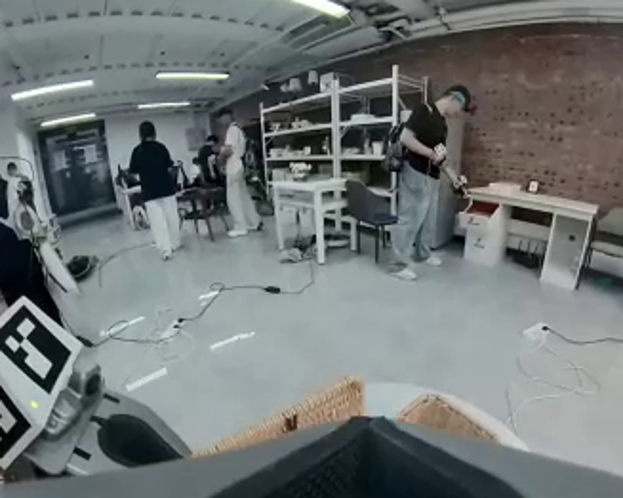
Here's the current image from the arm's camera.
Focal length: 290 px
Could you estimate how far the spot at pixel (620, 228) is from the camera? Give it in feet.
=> About 5.5 feet.
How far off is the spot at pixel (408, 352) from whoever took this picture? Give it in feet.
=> About 4.9 feet.
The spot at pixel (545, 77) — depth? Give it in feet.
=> It's 6.7 feet away.
